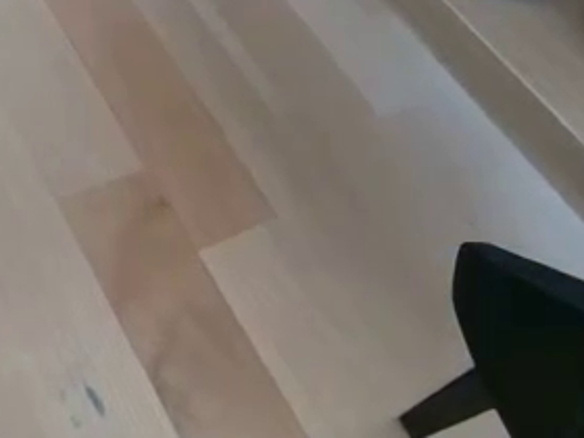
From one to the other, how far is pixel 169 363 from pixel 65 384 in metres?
0.043

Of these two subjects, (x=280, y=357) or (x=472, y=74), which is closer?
(x=472, y=74)

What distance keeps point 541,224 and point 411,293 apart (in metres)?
0.096

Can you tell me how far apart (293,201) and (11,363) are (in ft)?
0.503

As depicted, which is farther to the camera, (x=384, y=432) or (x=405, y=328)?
(x=405, y=328)

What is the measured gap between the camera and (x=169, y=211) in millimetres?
307

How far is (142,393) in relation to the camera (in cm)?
26.2

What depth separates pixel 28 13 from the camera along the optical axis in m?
0.335

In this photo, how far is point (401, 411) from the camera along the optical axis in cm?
30.2

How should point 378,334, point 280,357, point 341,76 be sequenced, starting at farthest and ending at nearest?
point 341,76 → point 378,334 → point 280,357

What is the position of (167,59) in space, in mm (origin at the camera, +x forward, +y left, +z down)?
(354, 67, -86)

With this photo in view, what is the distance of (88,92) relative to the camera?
323mm

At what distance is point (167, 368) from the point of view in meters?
0.270

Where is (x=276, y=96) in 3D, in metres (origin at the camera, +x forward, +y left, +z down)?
(0.368, 0.009, -0.066)

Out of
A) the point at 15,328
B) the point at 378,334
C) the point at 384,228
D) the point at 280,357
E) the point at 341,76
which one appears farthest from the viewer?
the point at 341,76

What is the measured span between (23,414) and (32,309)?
0.134ft

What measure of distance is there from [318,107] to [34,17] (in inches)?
6.35

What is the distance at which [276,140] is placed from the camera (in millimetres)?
352

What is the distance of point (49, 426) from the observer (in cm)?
24.1

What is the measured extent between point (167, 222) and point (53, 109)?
0.264 ft

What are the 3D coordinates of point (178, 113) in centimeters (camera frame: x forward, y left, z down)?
(33.7, 5.8, -5.4)

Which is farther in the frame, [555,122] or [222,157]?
[222,157]

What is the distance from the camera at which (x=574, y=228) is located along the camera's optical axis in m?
0.396
